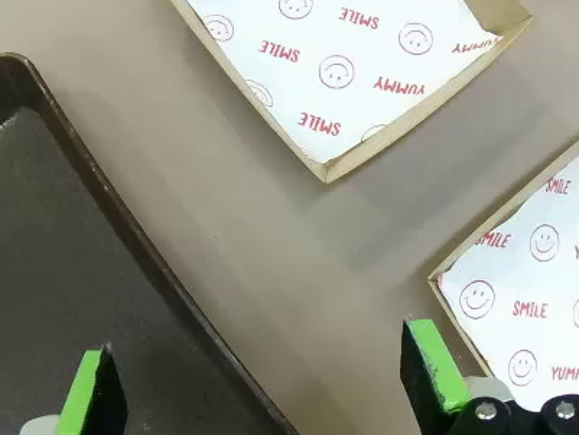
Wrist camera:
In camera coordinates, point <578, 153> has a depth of 23.6 cm.
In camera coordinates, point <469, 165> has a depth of 24.4 cm.
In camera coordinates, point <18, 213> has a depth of 25.1 cm.
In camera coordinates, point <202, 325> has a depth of 22.7 cm.
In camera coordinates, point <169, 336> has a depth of 24.2 cm.
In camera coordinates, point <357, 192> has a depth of 24.7 cm.
